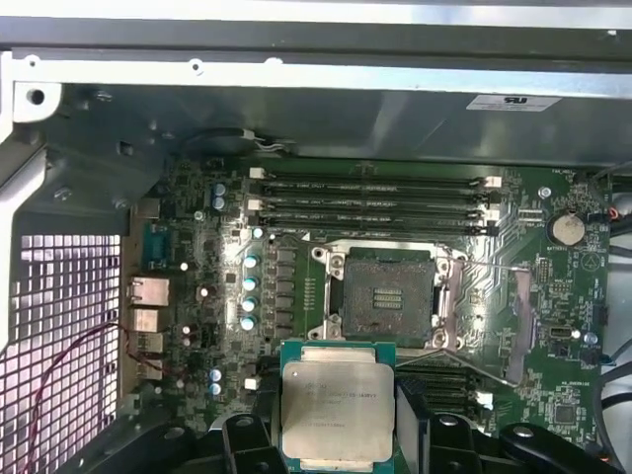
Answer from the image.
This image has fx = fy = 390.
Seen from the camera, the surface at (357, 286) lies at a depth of 26.1 cm.
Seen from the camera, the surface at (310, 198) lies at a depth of 26.3 cm.
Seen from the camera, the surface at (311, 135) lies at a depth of 21.5 cm.
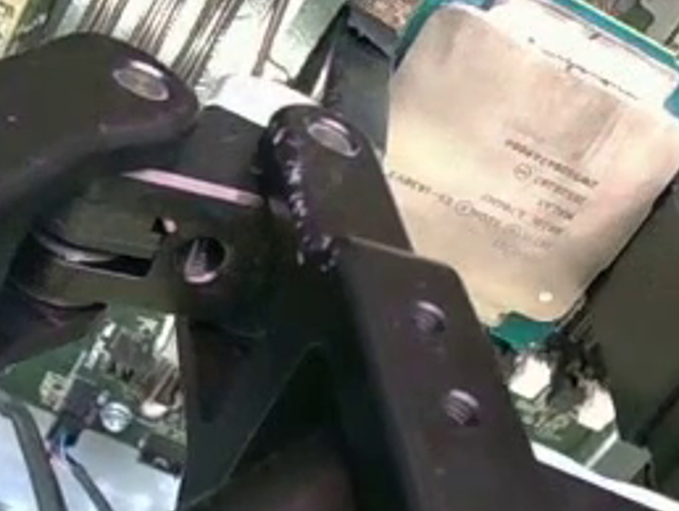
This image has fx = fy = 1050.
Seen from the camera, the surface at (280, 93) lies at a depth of 12.9 cm.
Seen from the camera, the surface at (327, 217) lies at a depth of 10.1 cm.
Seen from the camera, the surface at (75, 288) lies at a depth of 10.4 cm.
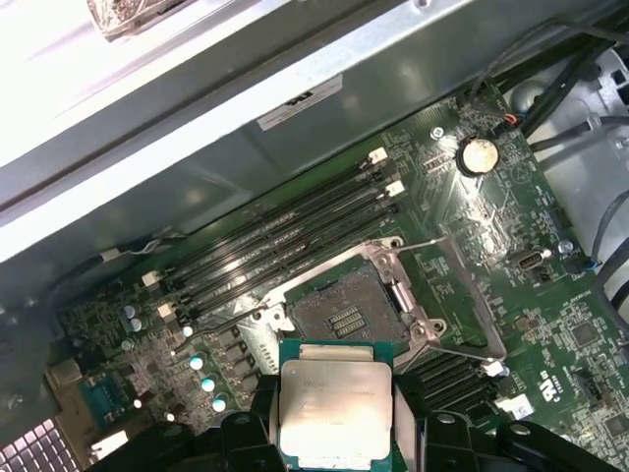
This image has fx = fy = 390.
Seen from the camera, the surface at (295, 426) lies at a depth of 15.1 cm.
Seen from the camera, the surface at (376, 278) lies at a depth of 23.1 cm.
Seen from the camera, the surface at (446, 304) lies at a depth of 23.4 cm.
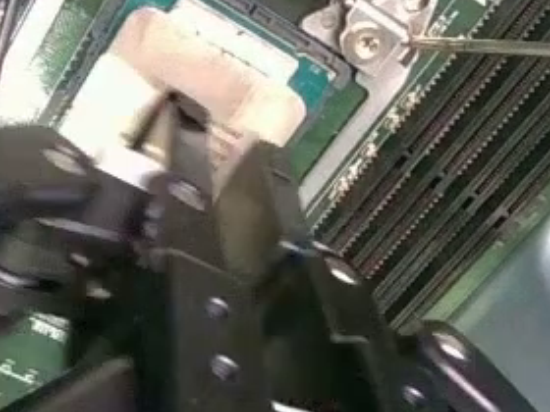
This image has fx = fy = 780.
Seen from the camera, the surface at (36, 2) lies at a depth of 15.1 cm.
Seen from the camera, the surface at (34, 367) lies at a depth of 19.8 cm.
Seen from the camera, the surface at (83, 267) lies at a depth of 10.9 cm.
